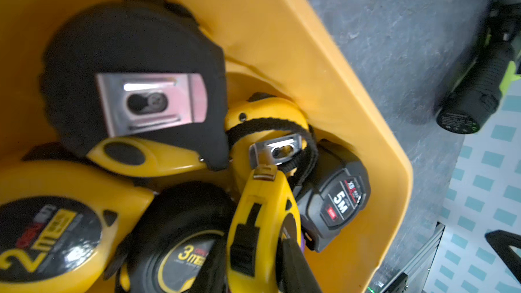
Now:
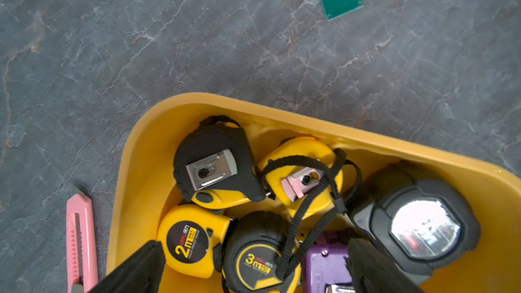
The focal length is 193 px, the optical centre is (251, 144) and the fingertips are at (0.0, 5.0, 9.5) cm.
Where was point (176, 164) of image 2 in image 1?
[58, 58]
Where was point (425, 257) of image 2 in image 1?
[338, 223]
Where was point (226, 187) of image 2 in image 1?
[174, 140]
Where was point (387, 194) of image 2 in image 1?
[323, 179]
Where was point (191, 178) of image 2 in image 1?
[106, 107]
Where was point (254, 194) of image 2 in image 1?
[218, 160]
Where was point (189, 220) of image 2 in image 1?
[62, 195]
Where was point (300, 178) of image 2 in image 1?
[272, 148]
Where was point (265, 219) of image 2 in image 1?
[211, 195]
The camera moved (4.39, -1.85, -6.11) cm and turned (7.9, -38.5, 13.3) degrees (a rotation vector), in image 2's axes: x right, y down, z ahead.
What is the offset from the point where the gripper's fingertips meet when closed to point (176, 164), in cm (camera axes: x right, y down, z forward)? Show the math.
Match in image 1: (58, 58)
Lens distortion: small
Corrected for the turn = (58, 58) rotated by (-7.9, 38.5, -13.3) degrees = (224, 128)
Parallax in x = 224 - 176 = 48 px
Pixels from centre = 224 - 251 = -27 px
Depth = (focal length * move right - pixels from centre * move ahead) / parallax = (193 * 4.39 - (-27) * (-6.11)) / 48 = (847.27 - 164.97) / 48 = 682.3 / 48 = 14.2 cm
Right of the camera ~ -5.5 cm
Down from the camera ~ 1.3 cm
Offset = (right, down, depth) - fingertips = (-5.5, 1.3, 14.2) - (0.0, 5.0, 9.5) = (-5.5, -3.7, 4.7) cm
Would the fingertips close on that exact spot? no
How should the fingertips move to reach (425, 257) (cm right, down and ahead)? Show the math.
Match in image 1: (338, 223)
Lens distortion: small
Corrected for the turn = (338, 223) rotated by (-7.9, 38.5, -13.3) degrees = (726, 295)
Parallax in x = 726 - 425 = 301 px
Pixels from centre = 726 - 251 = 475 px
Depth = (focal length * move right - pixels from centre * move ahead) / parallax = (193 * 4.39 - 475 * (-6.11)) / 301 = (847.27 - (-2902.25)) / 301 = 3749.52 / 301 = 12.5 cm
Right of the camera ~ 11.3 cm
Down from the camera ~ 6.9 cm
Offset = (right, down, depth) - fingertips = (11.3, 6.9, 12.5) - (0.0, 5.0, 9.5) = (11.3, 1.9, 3.0) cm
Would the fingertips close on that exact spot? no
